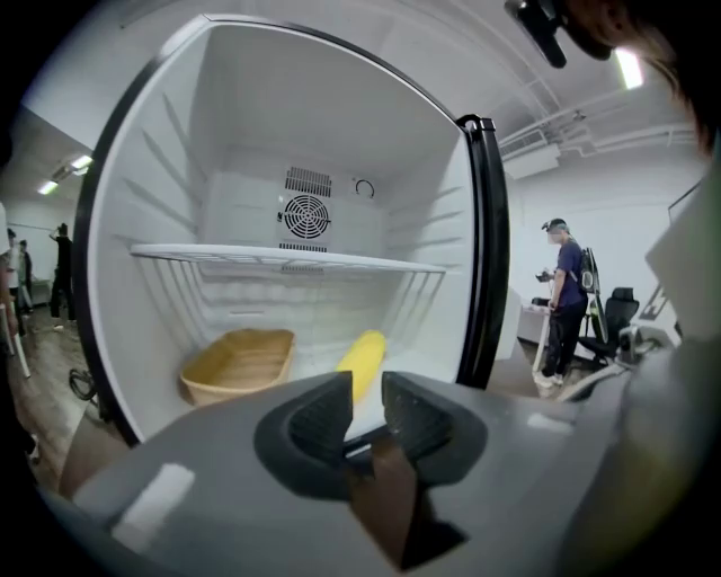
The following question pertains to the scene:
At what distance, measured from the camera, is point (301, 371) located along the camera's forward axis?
9.43 inches

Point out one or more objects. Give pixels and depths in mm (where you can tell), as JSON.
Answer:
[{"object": "person", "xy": [563, 298]}, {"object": "round fan grille", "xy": [304, 215], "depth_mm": 290}]

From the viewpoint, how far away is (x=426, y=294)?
0.931ft

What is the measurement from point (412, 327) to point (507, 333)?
16.8cm

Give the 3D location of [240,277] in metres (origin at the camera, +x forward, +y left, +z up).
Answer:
(0.251, 0.209, 0.017)

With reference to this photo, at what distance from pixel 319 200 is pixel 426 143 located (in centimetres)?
22.5

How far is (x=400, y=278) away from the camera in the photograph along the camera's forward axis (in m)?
0.34

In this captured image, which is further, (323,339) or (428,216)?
(323,339)

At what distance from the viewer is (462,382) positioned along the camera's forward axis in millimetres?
233

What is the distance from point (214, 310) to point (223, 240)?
0.12 metres

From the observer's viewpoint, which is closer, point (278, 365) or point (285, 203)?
point (278, 365)

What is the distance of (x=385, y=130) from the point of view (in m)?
0.22

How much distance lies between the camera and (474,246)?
0.723ft

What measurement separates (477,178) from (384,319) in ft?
1.06

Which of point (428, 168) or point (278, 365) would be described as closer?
point (278, 365)

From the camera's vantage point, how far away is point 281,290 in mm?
289

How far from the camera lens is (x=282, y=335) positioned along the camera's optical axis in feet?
0.88

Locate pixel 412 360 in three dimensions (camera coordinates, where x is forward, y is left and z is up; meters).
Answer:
(0.296, -0.091, -0.135)
